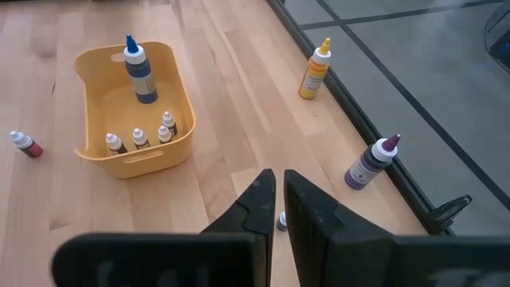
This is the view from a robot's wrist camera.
For a loop over y counting down from height-1 in top-left-origin pixel coordinates, which is reached first, the purple bottle @ 376,158 or the taller blue-capped bottle @ 137,60?
The purple bottle.

Treated as a south-up map, would the taller blue-capped bottle @ 137,60 lie to the north of the purple bottle @ 376,158?
No.

In image pixel coordinates, with x growing rightward, does the taller blue-capped bottle @ 137,60 have a larger x value than the purple bottle @ 376,158?
No.

Which side of the image, left or right, is nearer to the purple bottle @ 376,158?
Right.

